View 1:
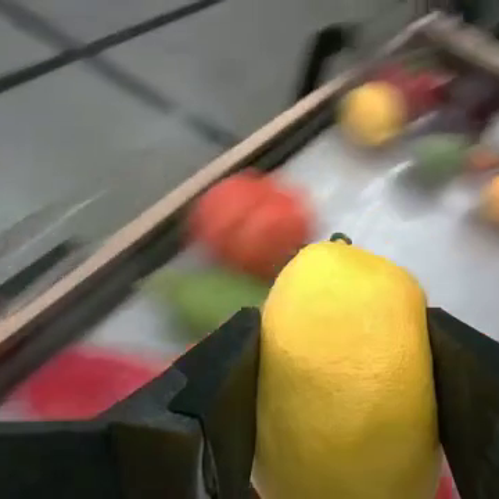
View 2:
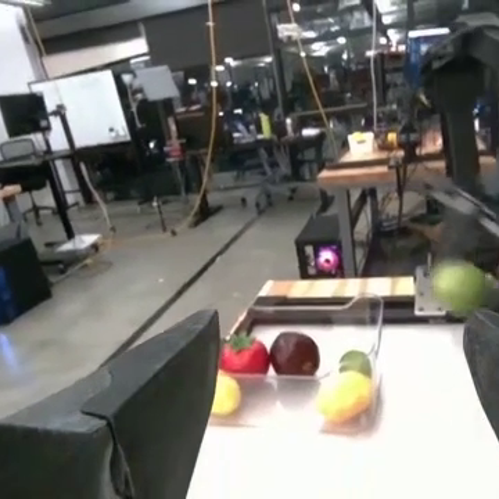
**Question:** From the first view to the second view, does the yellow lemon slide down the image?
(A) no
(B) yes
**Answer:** (B)

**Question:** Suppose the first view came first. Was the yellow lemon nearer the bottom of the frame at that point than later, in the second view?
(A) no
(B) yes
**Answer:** (A)

